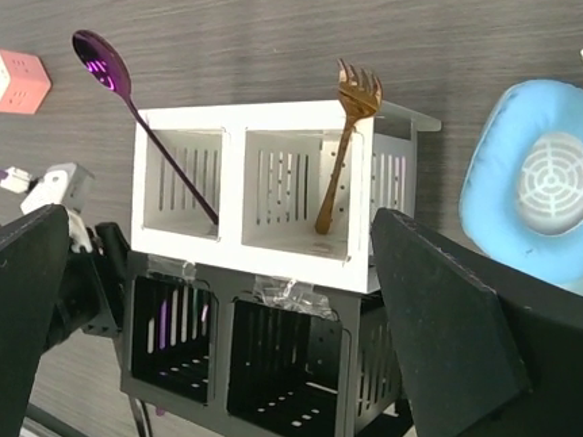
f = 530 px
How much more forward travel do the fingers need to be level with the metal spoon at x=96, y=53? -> 20.1 centimetres
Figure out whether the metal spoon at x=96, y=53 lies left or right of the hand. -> Left
